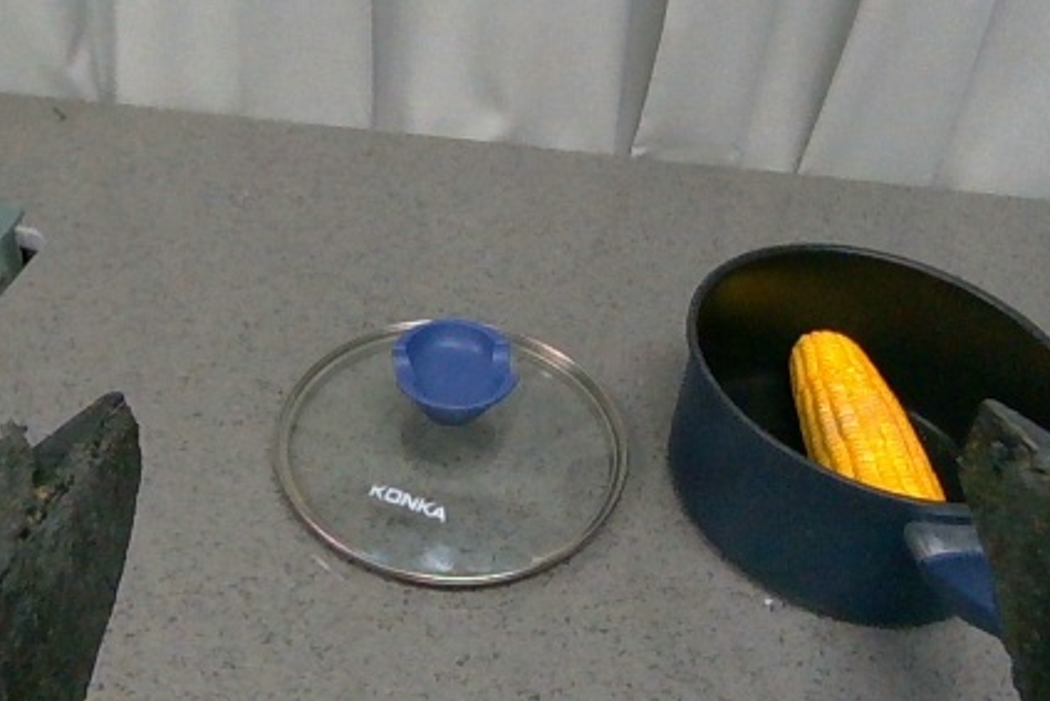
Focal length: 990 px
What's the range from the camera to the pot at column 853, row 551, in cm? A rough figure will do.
About 38 cm.

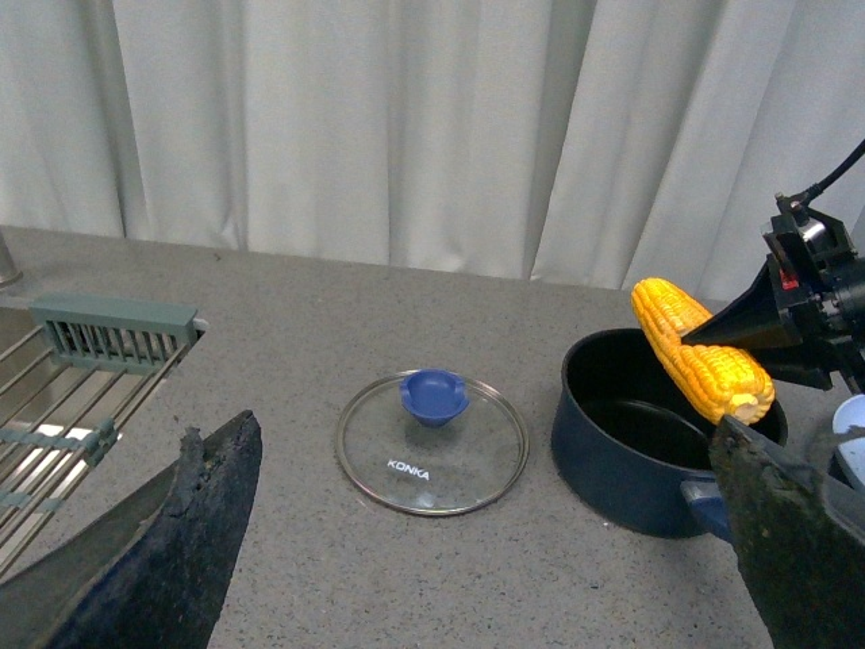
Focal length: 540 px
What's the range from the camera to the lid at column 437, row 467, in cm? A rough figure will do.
About 45 cm.

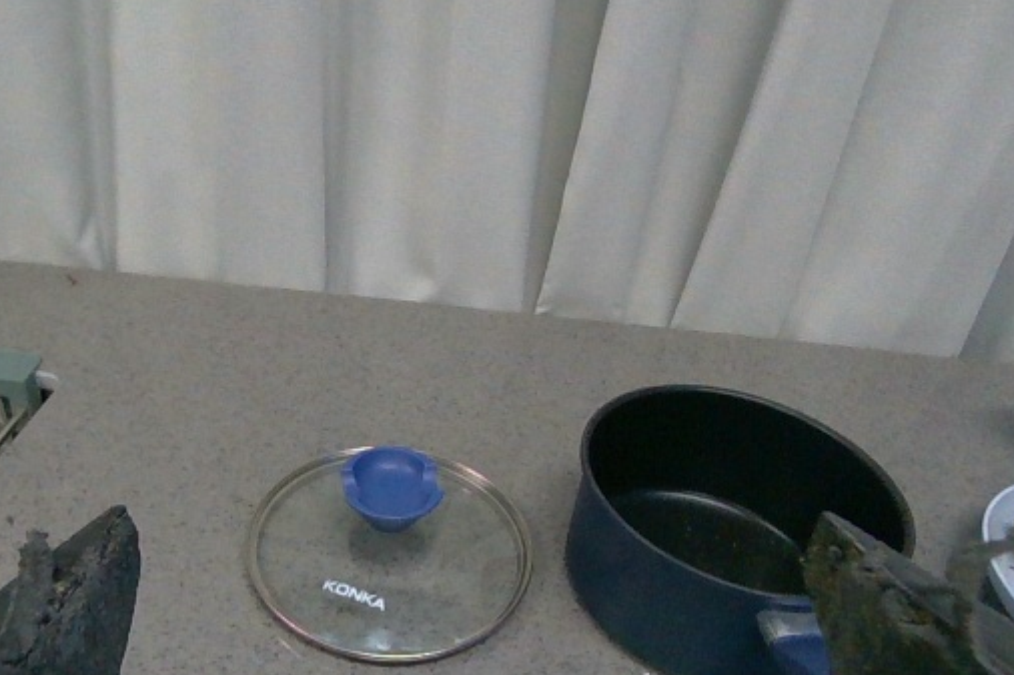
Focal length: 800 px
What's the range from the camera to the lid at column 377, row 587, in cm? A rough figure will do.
About 45 cm.

